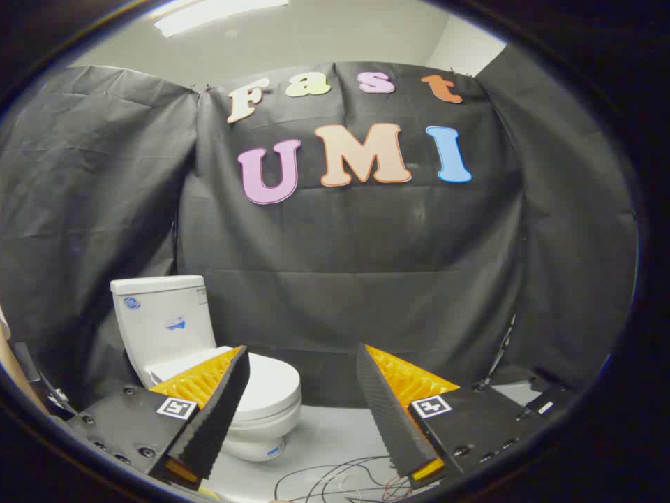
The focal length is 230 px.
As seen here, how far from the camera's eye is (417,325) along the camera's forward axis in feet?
2.623

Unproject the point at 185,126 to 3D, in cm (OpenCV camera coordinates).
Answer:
(-75.5, -78.2, 84.3)

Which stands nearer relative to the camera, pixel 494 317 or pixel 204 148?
pixel 494 317

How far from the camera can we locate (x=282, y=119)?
0.871m

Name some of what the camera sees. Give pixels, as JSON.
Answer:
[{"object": "toilet lid", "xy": [268, 383]}]

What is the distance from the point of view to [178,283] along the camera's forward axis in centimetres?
60.8

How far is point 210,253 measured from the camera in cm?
91.2

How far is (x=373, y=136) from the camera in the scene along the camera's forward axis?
802 mm

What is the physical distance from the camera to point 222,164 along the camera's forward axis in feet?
3.010

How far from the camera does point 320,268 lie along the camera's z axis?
34.59 inches

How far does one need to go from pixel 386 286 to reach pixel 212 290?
0.751 m

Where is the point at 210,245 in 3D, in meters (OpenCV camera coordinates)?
(-0.553, -0.035, 0.914)

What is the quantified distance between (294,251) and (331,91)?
882mm

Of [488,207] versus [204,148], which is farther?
[204,148]

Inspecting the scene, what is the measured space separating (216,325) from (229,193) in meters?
0.711

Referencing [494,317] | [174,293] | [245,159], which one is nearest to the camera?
[174,293]

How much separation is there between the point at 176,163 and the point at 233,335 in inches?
38.66

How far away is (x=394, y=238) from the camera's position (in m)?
0.824
